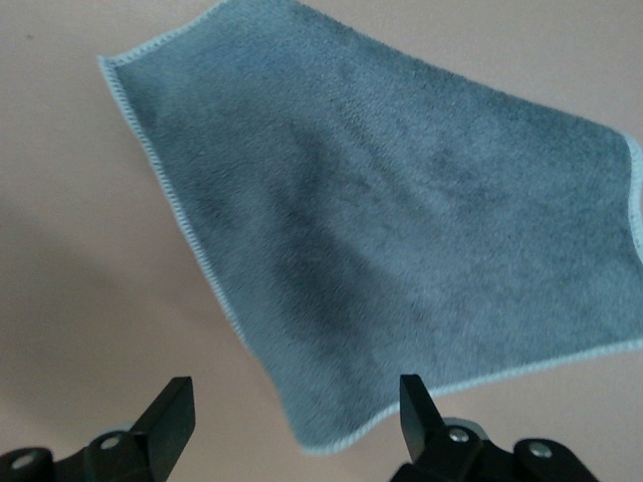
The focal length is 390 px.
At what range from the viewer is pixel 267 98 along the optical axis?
0.20 meters

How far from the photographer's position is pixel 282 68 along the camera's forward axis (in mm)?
199

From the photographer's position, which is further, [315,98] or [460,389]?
[460,389]

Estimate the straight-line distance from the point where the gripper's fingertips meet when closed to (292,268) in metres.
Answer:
0.07

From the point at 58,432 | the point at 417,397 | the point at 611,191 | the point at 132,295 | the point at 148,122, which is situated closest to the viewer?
the point at 417,397

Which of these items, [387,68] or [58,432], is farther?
[58,432]

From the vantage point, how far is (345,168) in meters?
0.20

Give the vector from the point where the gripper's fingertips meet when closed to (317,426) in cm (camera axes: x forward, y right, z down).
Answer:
(6.4, 0.7, 4.8)

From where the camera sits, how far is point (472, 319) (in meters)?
0.21

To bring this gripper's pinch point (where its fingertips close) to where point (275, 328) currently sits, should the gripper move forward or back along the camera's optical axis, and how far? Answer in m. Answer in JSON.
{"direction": "forward", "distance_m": 0.062}

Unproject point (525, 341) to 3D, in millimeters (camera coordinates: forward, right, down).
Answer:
(210, 110, 54)

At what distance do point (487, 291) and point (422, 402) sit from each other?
0.10 m

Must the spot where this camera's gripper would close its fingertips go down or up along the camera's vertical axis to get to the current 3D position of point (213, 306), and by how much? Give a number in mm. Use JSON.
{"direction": "up", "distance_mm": 22}

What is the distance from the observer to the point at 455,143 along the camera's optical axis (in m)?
0.19

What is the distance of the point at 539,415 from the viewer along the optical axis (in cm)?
21.7

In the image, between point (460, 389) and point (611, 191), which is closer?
point (611, 191)

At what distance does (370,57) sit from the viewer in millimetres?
192

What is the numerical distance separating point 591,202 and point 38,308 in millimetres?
325

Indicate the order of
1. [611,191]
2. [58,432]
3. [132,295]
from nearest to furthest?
1. [611,191]
2. [132,295]
3. [58,432]

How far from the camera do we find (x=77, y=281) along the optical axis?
0.777 feet

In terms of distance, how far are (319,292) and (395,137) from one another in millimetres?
93

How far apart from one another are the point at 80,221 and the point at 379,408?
0.21 metres

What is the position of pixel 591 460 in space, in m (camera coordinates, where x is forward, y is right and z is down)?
(0.219, 0.152, 0.124)

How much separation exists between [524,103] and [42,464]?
0.23 m

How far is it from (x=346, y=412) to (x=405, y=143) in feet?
0.51

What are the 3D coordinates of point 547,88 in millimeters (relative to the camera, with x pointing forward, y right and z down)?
(186, 108, -74)

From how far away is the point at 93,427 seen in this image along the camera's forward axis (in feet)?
0.84
